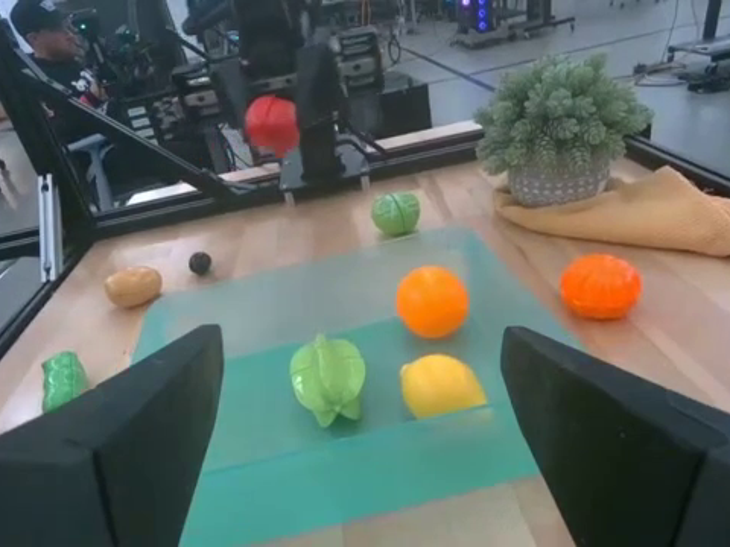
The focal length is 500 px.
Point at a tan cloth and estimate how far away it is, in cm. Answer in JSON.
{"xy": [653, 211], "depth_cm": 42.2}
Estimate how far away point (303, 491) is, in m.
0.243
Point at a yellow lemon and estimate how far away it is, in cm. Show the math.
Location: (440, 385)
Opposite edges: (403, 392), (475, 376)
Apparent size = √((475 - 403)² + (392 - 376)²) = 74 px
Actual size ≈ 4.4 cm
Depth = focal length × actual size / apparent size = 500 × 4.4 / 74 = 29.7 cm
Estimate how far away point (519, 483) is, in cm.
26.1
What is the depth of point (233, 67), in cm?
42.2
